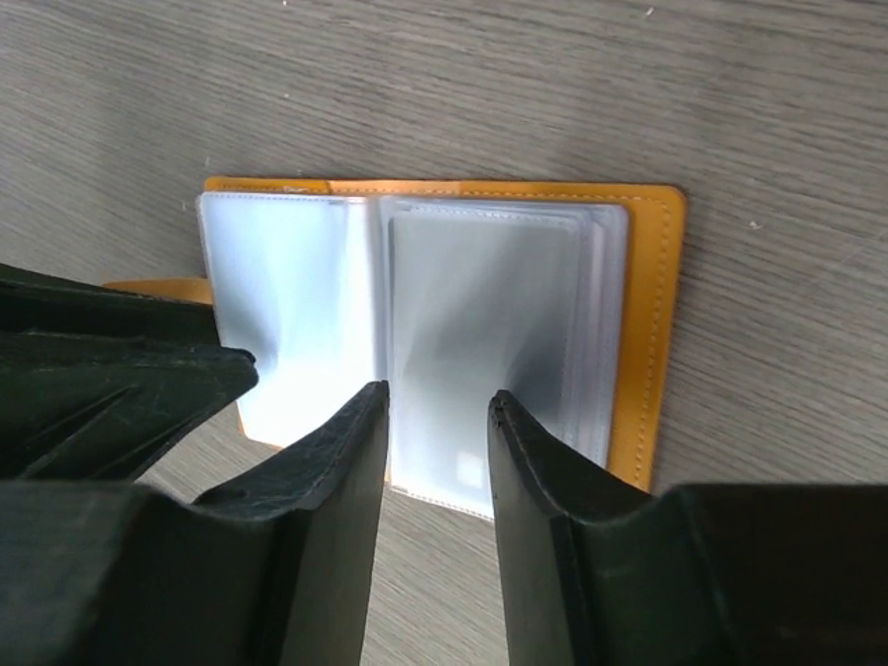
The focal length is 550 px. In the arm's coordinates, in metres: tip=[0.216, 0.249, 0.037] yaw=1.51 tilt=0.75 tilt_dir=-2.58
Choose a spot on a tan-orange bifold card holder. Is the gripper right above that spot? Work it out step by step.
Tan-orange bifold card holder: at (655, 207)
Going straight down, the gripper lands at: (456, 383)
Error right in the picture ≈ 0.049 m
Error up in the picture ≈ 0.052 m
Picture right, in the arm's axes = (cos(yaw), sin(yaw)) = (cos(1.51), sin(1.51)) = (0.061, 0.998)
Picture up, in the arm's axes = (-sin(yaw), cos(yaw)) = (-0.998, 0.061)
Move = error right * picture right + error up * picture up = 0.049 * (0.061, 0.998) + 0.052 * (-0.998, 0.061) = (-0.049, 0.052) m
Target = tip + move = (0.216, 0.249) + (-0.049, 0.052) = (0.167, 0.301) m
Distance to move = sqrt((-0.049)^2 + 0.052^2) = 0.071 m
Lined up (within 0.02 m)? 0.071 >= 0.02, so no
